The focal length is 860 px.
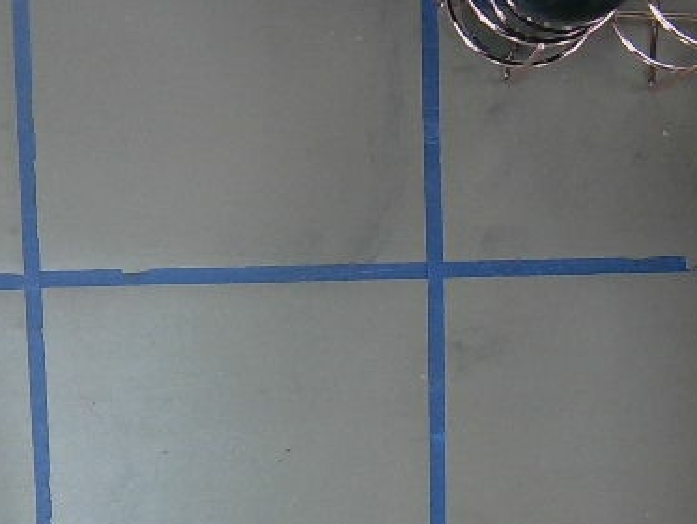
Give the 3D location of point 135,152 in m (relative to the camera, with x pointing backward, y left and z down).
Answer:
(-0.530, 0.128, -0.065)

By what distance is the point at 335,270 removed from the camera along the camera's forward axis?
0.528 meters

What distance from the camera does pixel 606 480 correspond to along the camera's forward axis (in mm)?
526

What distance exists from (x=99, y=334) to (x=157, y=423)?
2.57 inches

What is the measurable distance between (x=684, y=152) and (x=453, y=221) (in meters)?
0.146

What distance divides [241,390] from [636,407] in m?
0.244

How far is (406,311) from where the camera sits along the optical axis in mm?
527

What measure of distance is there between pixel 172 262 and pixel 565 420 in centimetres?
26.0

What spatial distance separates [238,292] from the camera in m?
0.531

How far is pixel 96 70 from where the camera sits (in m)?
0.529

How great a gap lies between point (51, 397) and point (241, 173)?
181 millimetres

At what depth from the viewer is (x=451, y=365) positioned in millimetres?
528

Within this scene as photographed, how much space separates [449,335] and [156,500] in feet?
0.686

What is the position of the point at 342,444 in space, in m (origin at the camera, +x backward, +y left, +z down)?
(-0.532, 0.003, 0.113)

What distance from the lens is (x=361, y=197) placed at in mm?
526

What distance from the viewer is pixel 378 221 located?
20.71 inches

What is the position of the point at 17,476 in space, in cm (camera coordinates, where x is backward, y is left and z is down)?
(-54.0, 20.5, 13.3)

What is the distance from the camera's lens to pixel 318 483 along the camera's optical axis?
533 mm
